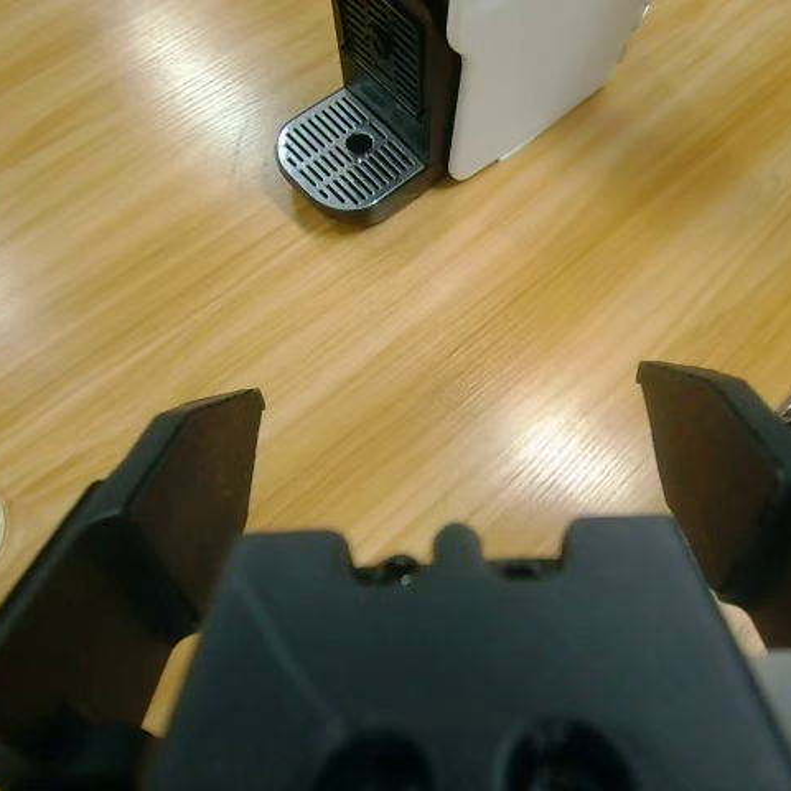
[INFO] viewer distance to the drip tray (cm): 32.4
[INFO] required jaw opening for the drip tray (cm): 8.5
